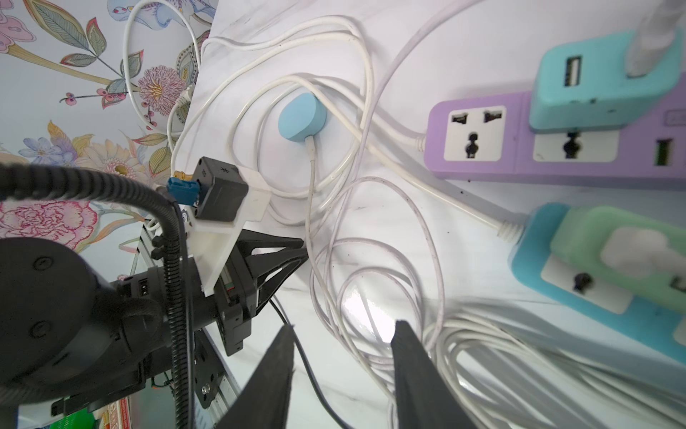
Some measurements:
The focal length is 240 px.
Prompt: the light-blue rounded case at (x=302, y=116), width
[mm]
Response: 57 mm

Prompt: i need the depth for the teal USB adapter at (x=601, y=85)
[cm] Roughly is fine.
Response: 10 cm

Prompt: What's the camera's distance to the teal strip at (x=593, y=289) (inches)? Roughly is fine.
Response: 5 in

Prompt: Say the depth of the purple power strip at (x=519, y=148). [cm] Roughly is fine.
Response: 15 cm

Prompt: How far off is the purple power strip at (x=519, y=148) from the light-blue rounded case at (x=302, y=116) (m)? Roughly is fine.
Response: 0.20 m

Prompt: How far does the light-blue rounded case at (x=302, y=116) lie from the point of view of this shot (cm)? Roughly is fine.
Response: 27 cm

